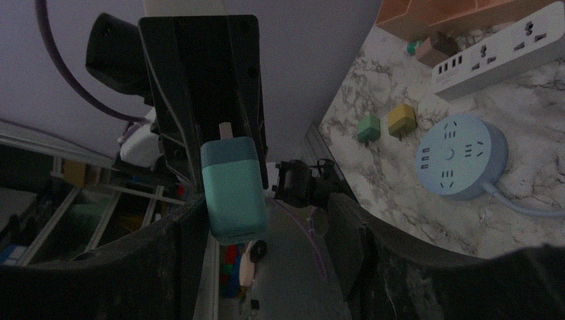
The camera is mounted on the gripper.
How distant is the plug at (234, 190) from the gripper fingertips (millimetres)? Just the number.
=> 28
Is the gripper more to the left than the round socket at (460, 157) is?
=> yes
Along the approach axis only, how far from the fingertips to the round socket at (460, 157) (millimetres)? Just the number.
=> 147
